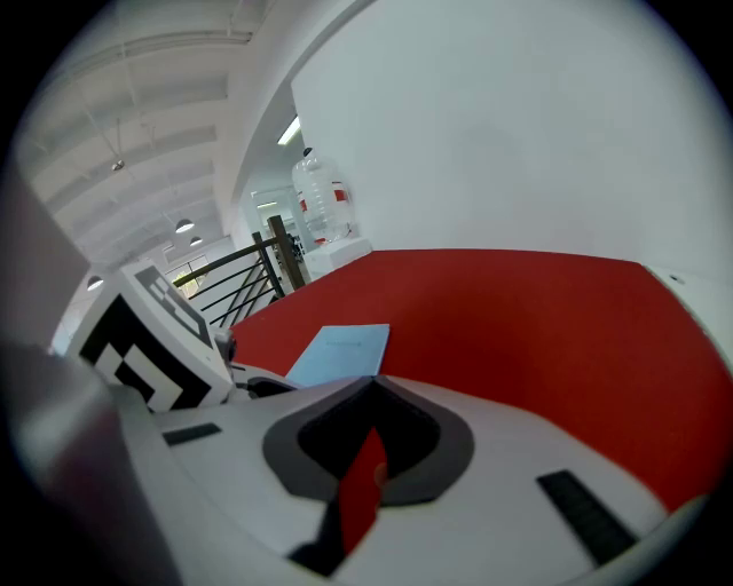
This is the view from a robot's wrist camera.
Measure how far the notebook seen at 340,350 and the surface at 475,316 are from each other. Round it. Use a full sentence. The real-world distance between the notebook seen at 340,350 and the surface at 475,316 is approximately 25 cm.
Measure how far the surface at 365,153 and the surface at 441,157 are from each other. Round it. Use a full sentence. The real-world distance between the surface at 365,153 and the surface at 441,157 is approximately 38 cm.
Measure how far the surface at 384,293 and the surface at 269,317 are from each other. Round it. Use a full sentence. The real-world distance between the surface at 384,293 and the surface at 269,317 is approximately 36 cm.
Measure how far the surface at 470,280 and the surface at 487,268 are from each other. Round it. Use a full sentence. The real-world distance between the surface at 470,280 and the surface at 487,268 is approximately 10 cm.
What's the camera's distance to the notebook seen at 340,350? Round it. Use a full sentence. The z-distance from the camera to the notebook seen at 340,350 is 29 cm.
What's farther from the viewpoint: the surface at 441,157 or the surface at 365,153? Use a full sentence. Between the surface at 441,157 and the surface at 365,153, the object deeper in the scene is the surface at 365,153.
